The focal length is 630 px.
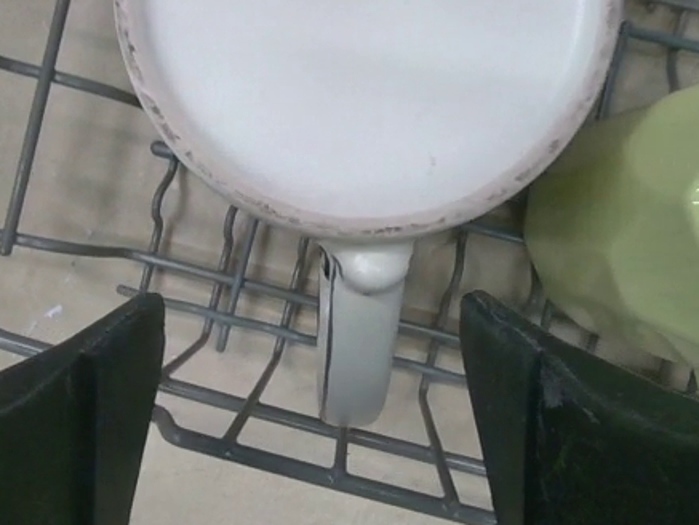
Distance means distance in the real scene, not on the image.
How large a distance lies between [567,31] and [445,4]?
0.024 metres

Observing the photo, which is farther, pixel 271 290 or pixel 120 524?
pixel 271 290

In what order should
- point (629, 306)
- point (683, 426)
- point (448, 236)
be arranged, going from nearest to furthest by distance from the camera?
point (683, 426), point (629, 306), point (448, 236)

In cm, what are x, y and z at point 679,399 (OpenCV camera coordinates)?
(4.5, 1.9, 8.8)

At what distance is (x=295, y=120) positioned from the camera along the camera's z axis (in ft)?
0.407

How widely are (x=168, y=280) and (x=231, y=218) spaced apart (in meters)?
0.037

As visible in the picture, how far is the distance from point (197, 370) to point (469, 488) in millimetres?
120

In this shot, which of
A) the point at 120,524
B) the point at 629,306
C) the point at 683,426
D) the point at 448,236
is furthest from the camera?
the point at 448,236

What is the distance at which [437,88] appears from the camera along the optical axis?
0.124 meters

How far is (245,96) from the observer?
0.123 m

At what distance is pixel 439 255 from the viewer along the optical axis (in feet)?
0.814

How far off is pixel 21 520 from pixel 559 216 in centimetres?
16.2

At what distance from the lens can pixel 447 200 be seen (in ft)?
0.411

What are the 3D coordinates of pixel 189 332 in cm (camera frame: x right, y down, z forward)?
(-6.6, 2.9, 25.7)

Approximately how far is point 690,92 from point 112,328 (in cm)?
13.6

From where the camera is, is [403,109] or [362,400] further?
[362,400]

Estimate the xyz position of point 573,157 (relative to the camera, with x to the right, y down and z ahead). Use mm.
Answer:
(66, -31, 187)

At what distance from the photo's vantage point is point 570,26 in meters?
0.123

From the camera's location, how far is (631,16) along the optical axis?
0.240 m

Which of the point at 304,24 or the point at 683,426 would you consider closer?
the point at 683,426

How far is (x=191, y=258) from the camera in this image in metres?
0.251

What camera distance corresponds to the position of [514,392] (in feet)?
0.369

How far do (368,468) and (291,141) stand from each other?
6.80 inches
